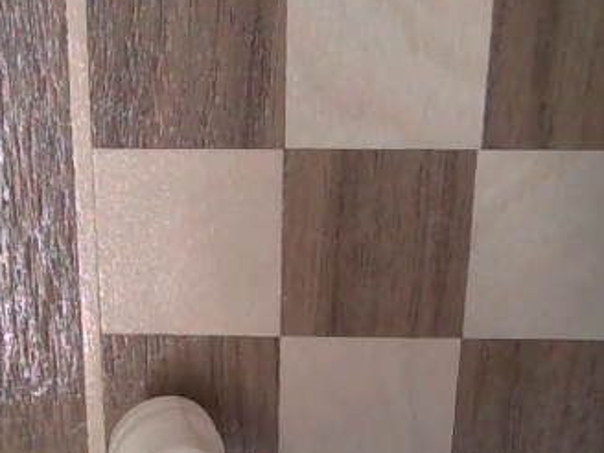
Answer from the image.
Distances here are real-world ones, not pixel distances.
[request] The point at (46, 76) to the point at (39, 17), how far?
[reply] 0.9 cm
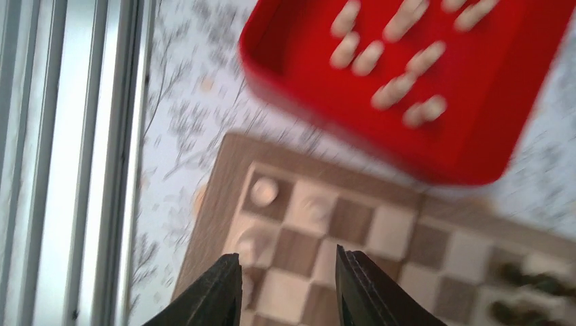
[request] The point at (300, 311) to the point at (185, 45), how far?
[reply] 21.3 cm
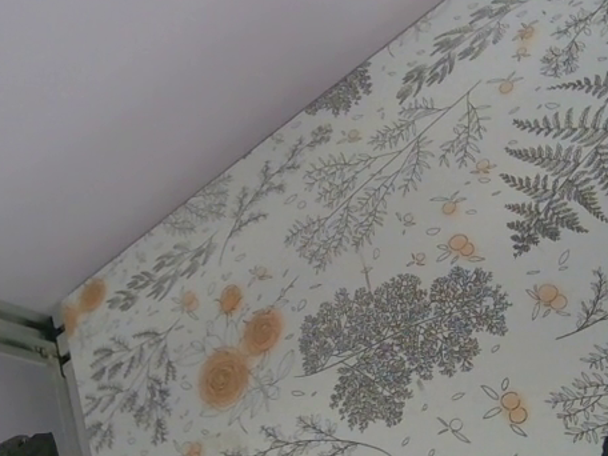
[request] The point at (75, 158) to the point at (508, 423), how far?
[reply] 33.2 cm
